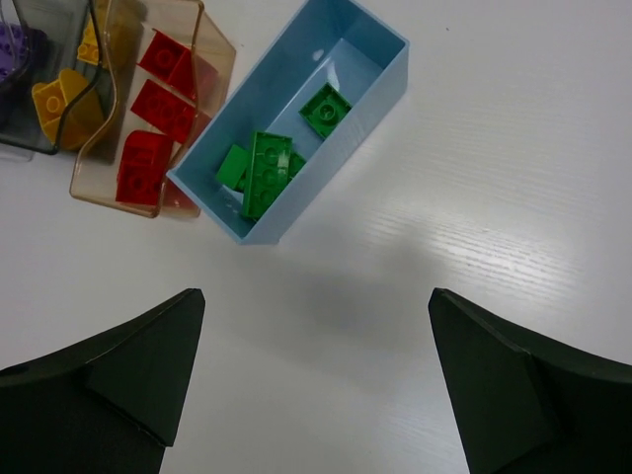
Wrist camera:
Operator: I'm trying to tell which is farther from the camera, pixel (26,84) or pixel (280,189).
A) pixel (280,189)
B) pixel (26,84)
Robot: B
Operator: I'm trying to tell which is farther from the camera, pixel (7,332) or pixel (249,60).
A) pixel (7,332)
B) pixel (249,60)
Robot: A
Operator: I'm trying to tell which is farther from the camera, pixel (373,95) or the blue bin at (346,59).
A) pixel (373,95)
B) the blue bin at (346,59)
Robot: B
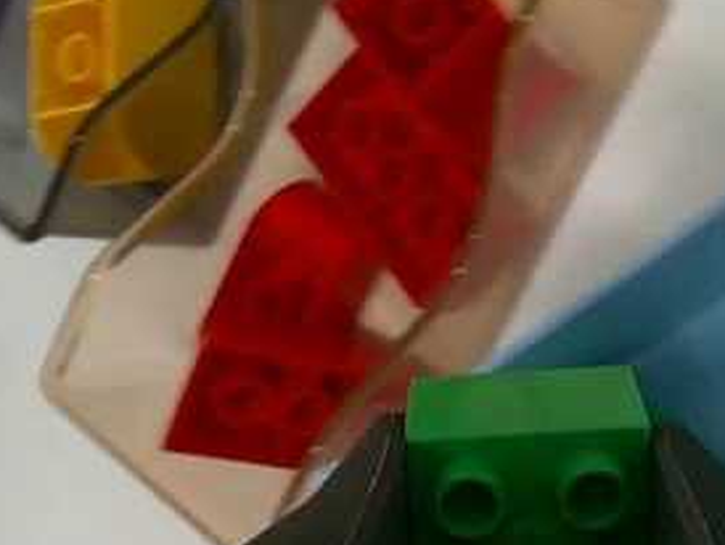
Operator: I'm trying to tell which is farther from the camera, pixel (38,220) or the green lego at (530,522).
A) the green lego at (530,522)
B) pixel (38,220)
Robot: B
Operator: I'm trying to tell which is farther from the camera, pixel (607,490) or pixel (705,363).
A) pixel (607,490)
B) pixel (705,363)
Robot: B
Operator: I'm trying to tell which is farther from the camera, pixel (691,19) or pixel (107,215).
A) pixel (107,215)
B) pixel (691,19)
Robot: A
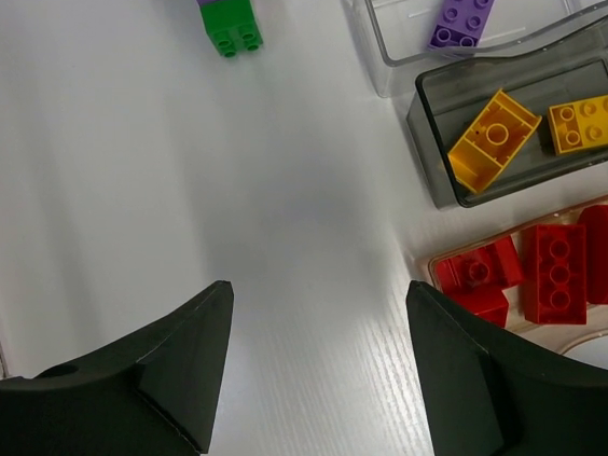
Operator: I'm trying to tell which is farther from the camera, the smoky grey bin at (431,139) or the purple brick at (465,3).
A) the smoky grey bin
B) the purple brick
Robot: B
Operator: I'm trying to tell which is farther from the camera, the tan bin at (516,278) or pixel (244,83).
A) pixel (244,83)
B) the tan bin at (516,278)
Robot: A
Operator: I'm trying to tell which is farther from the camera, pixel (592,76) or pixel (115,454).
A) pixel (592,76)
B) pixel (115,454)
Robot: A
